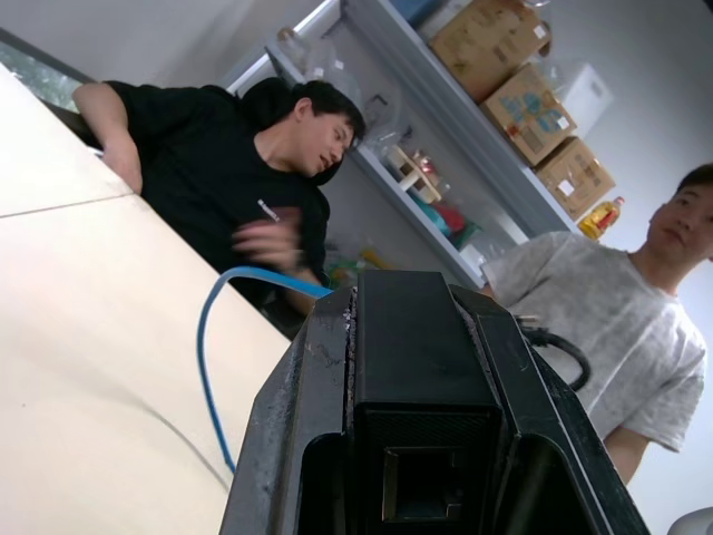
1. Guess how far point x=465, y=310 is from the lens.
approximately 8.1 cm
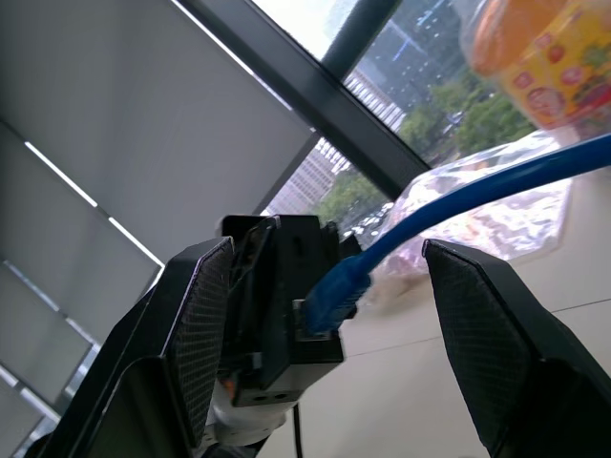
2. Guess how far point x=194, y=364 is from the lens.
approximately 6.8 cm
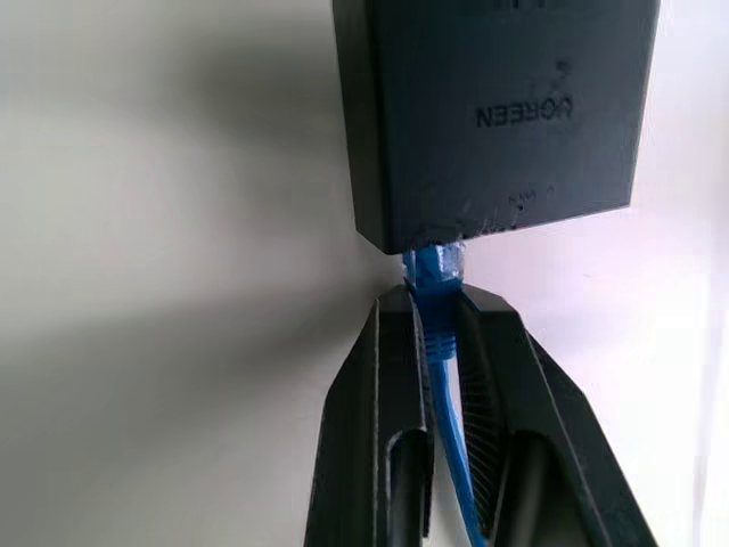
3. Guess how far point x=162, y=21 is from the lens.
approximately 7.4 cm
